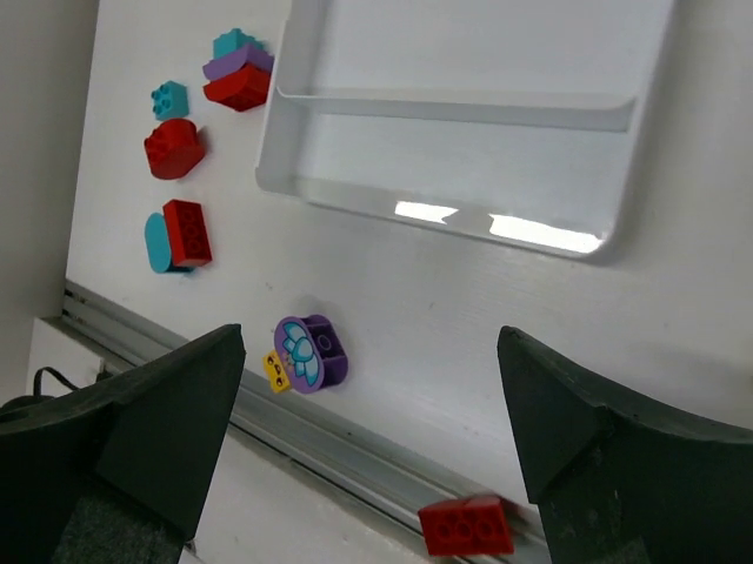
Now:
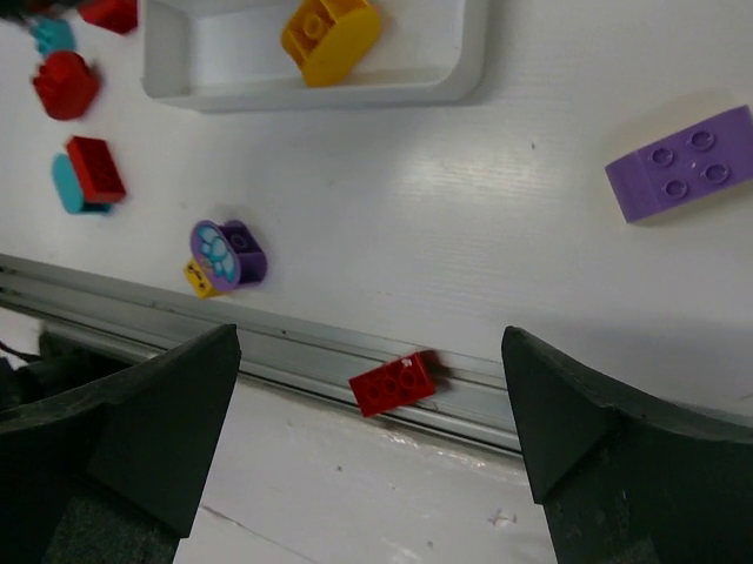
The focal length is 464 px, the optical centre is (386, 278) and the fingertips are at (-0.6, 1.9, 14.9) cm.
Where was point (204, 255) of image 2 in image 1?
[287, 351]
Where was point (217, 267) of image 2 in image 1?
[298, 366]
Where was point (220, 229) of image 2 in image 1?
[308, 329]
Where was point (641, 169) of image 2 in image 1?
out of view
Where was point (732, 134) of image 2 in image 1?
out of view
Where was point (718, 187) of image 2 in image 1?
out of view
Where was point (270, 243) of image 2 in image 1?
[353, 348]
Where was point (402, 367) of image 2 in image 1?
[480, 515]
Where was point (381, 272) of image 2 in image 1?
[471, 408]
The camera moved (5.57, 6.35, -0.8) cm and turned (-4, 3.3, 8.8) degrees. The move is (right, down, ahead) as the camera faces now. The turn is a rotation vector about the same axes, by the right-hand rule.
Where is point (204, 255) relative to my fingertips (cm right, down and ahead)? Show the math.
In image 1: (287, 351)
Lens distortion: small
Corrected for the turn = (287, 351) rotated by (4, -3.3, -8.8) degrees = (270, 335)
Shift in y = 335 - 255 = 80 px
Pixels from centre = 335 - 278 = 57 px
Depth = (focal length * move down - pixels from centre * move ahead) / shift = (464 * 6.35 - 57 * (-0.8)) / 80 = (2946.4 - (-45.6)) / 80 = 2992 / 80 = 37.4 cm
Right of the camera ~ -14.9 cm
Down from the camera ~ -1.9 cm
Offset = (right, down, depth) - fingertips = (-14.9, -1.9, 37.4) - (-0.6, 1.9, 14.9) = (-14.3, -3.8, 22.5) cm
If I closed now, would that point be between the fingertips? no
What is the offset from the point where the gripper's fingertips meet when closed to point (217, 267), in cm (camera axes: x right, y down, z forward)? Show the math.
In image 1: (298, 366)
Lens distortion: small
Corrected for the turn = (298, 366) rotated by (4, -3.3, -8.8) degrees = (283, 348)
Shift in y = 348 - 267 = 81 px
Pixels from centre = 348 - 278 = 70 px
Depth = (focal length * move down - pixels from centre * move ahead) / shift = (464 * 6.35 - 70 * (-0.8)) / 81 = (2946.4 - (-56)) / 81 = 3002.4 / 81 = 37.1 cm
Right of the camera ~ -13.7 cm
Down from the camera ~ -0.9 cm
Offset = (right, down, depth) - fingertips = (-13.7, -0.9, 37.1) - (-0.6, 1.9, 14.9) = (-13.1, -2.8, 22.2) cm
If I closed now, would that point be between the fingertips? no
